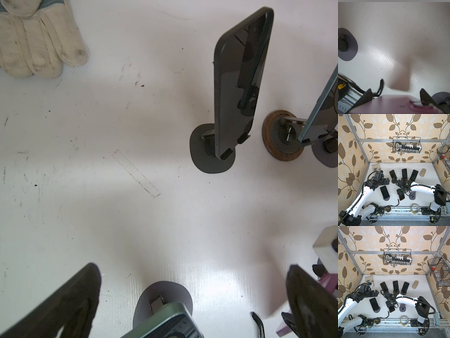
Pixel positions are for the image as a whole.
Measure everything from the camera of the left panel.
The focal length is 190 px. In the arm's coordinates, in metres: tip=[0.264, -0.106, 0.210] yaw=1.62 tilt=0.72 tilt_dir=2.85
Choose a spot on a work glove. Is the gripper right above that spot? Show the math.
Work glove: pixel (20, 44)
Going straight down, the gripper lands at: (155, 232)
Error right in the picture ≈ -0.191 m
Error up in the picture ≈ 0.239 m
Picture right, in the arm's axes = (cos(yaw), sin(yaw)) = (cos(1.62), sin(1.62)) = (-0.049, 0.999)
Picture up, in the arm's axes = (-sin(yaw), cos(yaw)) = (-0.999, -0.049)
Move = error right × picture right + error up × picture up = -0.191 × (-0.049, 0.999) + 0.239 × (-0.999, -0.049) = (-0.229, -0.203) m
New position = tip + move = (0.264, -0.106) + (-0.229, -0.203) = (0.035, -0.309) m
Distance to move = √((-0.229)² + (-0.203)²) = 0.306 m
Lined up (within 0.02 m)? 0.306 ≥ 0.02, so no
